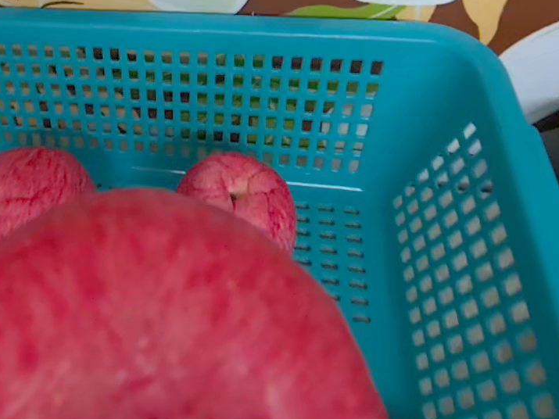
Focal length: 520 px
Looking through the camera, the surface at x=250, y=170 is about 11 in away.
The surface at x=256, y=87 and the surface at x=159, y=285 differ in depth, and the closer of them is the surface at x=159, y=285.
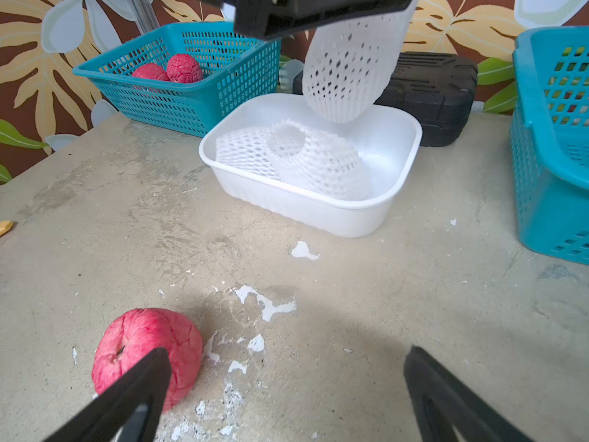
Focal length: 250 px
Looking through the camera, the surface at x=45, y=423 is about 8 in away.
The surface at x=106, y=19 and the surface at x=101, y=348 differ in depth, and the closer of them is the surface at x=101, y=348.
